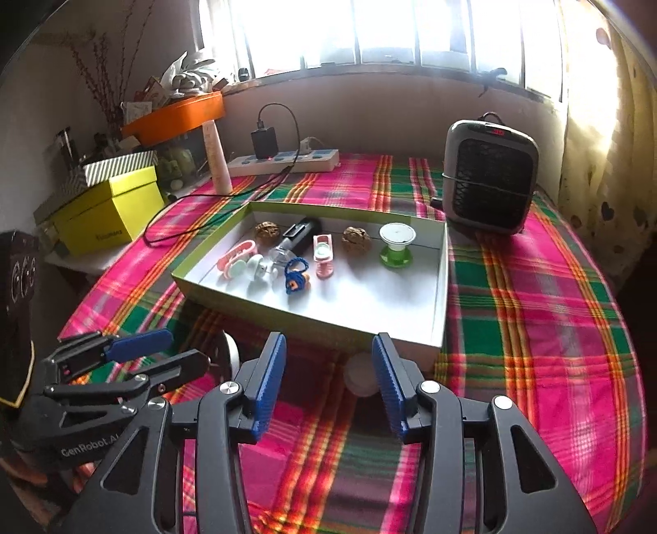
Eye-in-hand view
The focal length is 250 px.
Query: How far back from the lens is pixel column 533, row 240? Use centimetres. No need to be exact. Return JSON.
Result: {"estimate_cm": 25}
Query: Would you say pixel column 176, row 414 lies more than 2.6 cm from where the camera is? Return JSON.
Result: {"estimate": true}
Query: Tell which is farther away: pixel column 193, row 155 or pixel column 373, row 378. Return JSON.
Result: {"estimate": "pixel column 193, row 155"}
